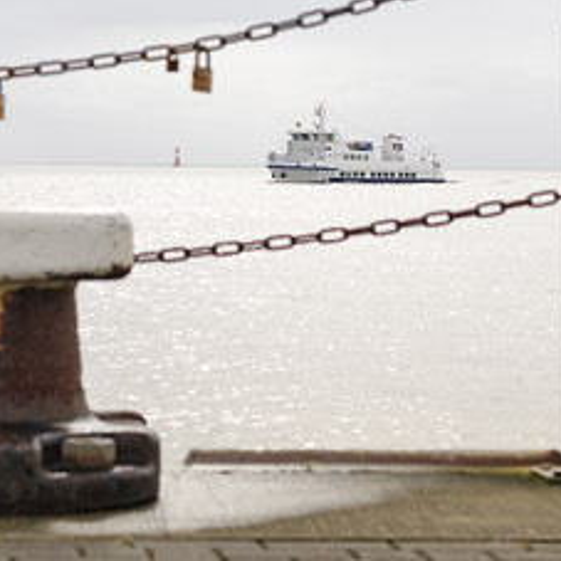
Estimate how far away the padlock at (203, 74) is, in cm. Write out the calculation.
Edges: (203, 50), (202, 94)
Actual size ≈ 17.1 cm
Apparent size = √((203 - 202)² + (94 - 50)²) = 44 px
Focal length ≈ 1450 px
Distance from the camera = focal length × actual size / apparent size = 1450 × 17.1 / 44 = 563.5 cm
